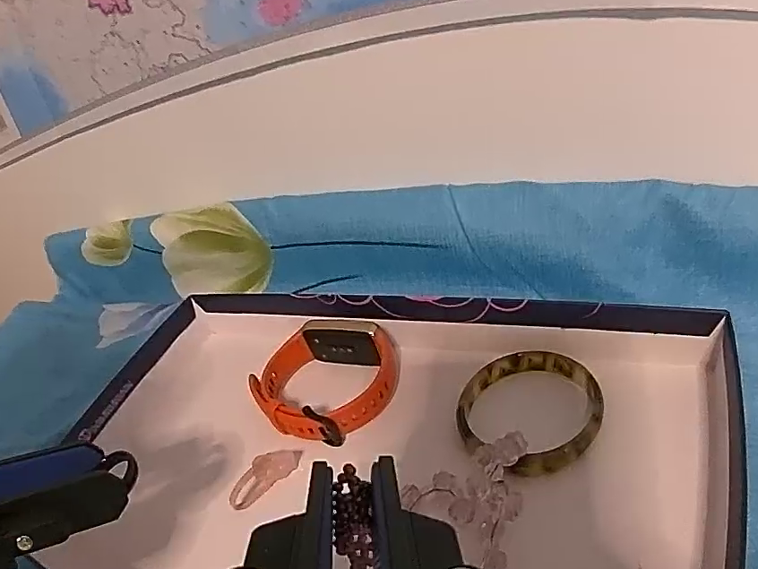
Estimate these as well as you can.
How far back from the lens is the orange watch at 346,343? Give it in inches. Tell me briefly.
Answer: Measured from the camera, the orange watch at 346,343 is 10.7 inches away.
Can you tell whether the orange watch at 346,343 is broader than 2 inches? Yes or no?
Answer: Yes
